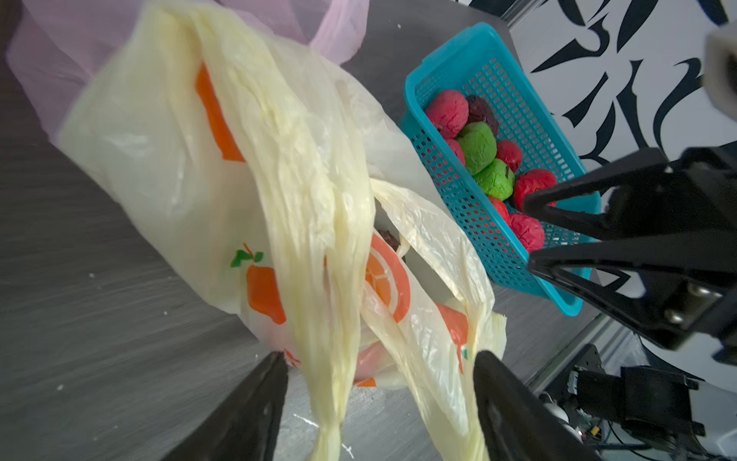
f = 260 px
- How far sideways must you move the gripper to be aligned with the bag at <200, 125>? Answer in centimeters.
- 6.5 centimeters left
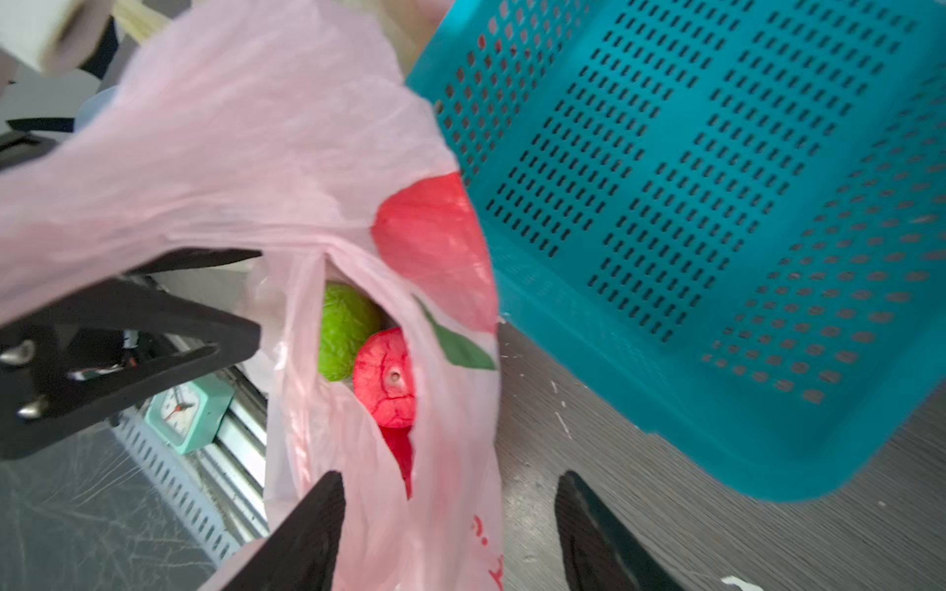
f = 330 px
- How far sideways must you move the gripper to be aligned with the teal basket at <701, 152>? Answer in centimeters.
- 16.3 centimeters right
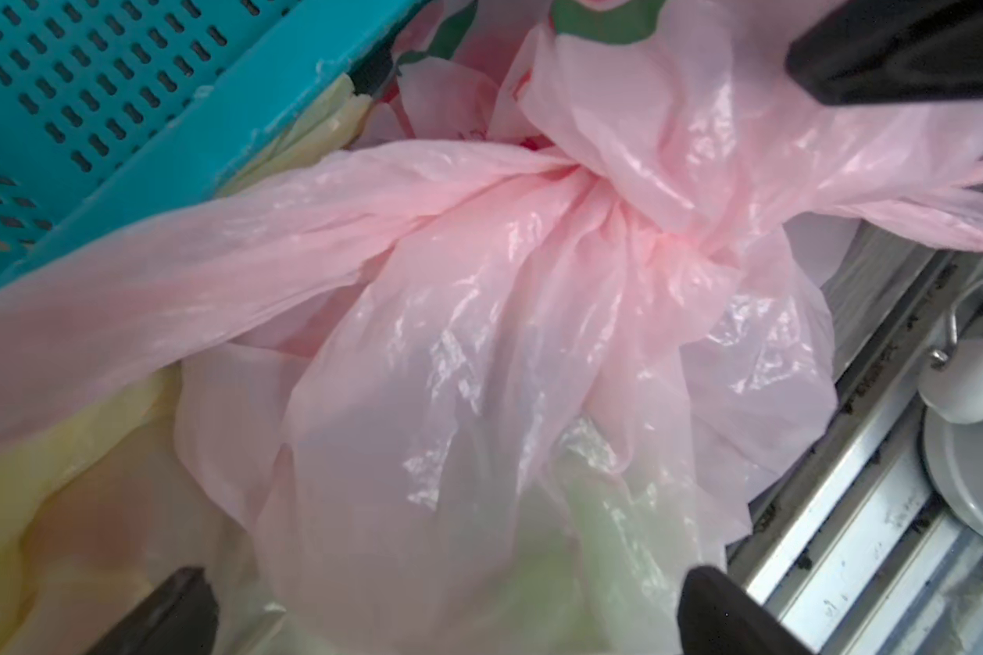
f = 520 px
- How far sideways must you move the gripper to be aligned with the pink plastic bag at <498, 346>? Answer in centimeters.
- 1.4 centimeters right
